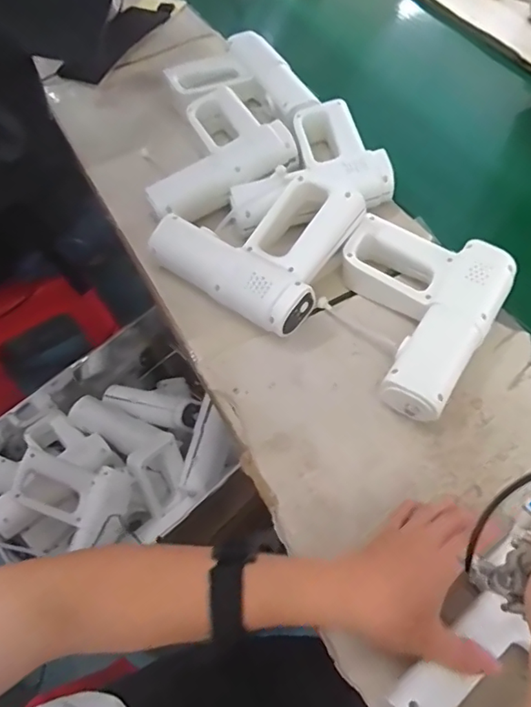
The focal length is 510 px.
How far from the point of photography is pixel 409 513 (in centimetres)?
45.0

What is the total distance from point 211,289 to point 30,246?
565 millimetres

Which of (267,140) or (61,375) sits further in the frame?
(61,375)

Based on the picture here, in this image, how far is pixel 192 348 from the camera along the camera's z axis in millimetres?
605

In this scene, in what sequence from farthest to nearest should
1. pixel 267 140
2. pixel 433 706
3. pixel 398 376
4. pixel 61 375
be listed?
pixel 61 375 → pixel 267 140 → pixel 398 376 → pixel 433 706

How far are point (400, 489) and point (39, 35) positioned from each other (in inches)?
34.34

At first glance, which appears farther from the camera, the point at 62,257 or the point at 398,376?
the point at 62,257

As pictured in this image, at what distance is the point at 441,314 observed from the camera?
53.7 centimetres

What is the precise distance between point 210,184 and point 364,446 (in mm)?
388

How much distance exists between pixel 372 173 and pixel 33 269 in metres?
0.66

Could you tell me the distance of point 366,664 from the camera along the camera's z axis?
1.431ft

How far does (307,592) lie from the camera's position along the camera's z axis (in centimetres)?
39.8

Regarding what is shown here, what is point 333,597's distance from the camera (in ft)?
1.30

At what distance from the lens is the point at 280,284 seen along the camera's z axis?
556mm

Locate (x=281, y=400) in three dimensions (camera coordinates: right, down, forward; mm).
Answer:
(17, 52, 556)

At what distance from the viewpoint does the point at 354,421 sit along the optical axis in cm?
53.0

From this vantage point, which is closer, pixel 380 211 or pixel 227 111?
pixel 380 211

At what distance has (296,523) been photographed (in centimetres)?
48.4

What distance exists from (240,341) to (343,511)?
0.23 metres

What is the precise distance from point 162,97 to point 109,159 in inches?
6.15

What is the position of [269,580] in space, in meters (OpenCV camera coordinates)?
(0.003, 0.177, 0.397)

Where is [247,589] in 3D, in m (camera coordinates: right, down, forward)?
(-0.014, 0.179, 0.388)

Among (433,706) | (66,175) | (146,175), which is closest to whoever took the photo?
(433,706)
